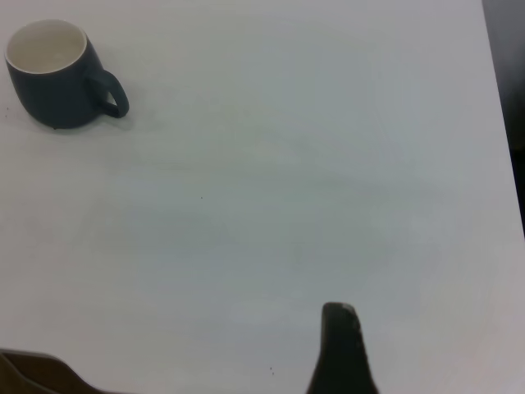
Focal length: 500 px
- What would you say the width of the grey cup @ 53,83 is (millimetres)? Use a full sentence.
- The estimated width of the grey cup @ 53,83 is 96 millimetres.
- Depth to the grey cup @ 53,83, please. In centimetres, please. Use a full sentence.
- The range from the camera to the grey cup @ 53,83 is 49.6 centimetres.
